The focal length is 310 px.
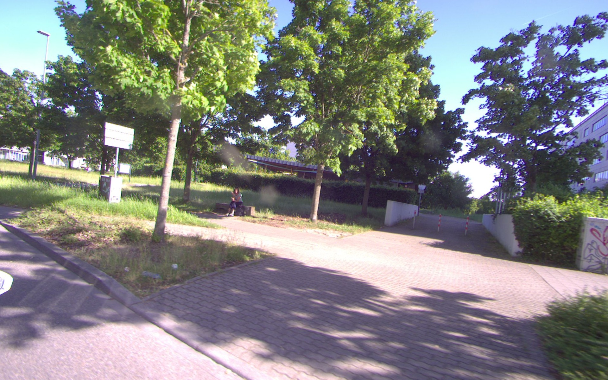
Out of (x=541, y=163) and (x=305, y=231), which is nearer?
(x=305, y=231)

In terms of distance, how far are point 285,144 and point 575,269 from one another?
10785 mm

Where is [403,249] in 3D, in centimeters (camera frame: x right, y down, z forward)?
(302, 151, 961)

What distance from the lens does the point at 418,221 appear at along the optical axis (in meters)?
22.5

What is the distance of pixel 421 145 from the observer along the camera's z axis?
1588cm

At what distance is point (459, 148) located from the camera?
18543mm

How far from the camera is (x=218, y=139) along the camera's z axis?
50.3 ft

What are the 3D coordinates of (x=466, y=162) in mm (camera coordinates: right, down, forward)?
(8196, -1742, 15875)

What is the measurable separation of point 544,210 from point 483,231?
9.41 metres

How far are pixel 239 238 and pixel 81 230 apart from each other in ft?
11.2

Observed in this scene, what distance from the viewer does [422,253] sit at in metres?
9.37

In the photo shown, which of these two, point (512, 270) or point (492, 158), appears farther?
point (492, 158)

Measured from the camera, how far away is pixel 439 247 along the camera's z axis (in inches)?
426

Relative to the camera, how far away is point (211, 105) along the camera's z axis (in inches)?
251

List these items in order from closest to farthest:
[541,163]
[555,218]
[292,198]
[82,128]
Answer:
[555,218] < [541,163] < [82,128] < [292,198]

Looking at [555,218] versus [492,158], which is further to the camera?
[492,158]

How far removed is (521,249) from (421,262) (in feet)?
15.0

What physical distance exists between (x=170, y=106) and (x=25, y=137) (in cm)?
2208

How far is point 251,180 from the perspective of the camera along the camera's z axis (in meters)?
32.7

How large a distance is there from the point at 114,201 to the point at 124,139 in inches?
92.2

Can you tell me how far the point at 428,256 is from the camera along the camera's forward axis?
28.8 ft

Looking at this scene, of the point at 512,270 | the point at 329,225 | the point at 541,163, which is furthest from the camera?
the point at 541,163

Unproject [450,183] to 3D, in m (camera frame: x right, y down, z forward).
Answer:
(36.66, -3.62, 79.15)
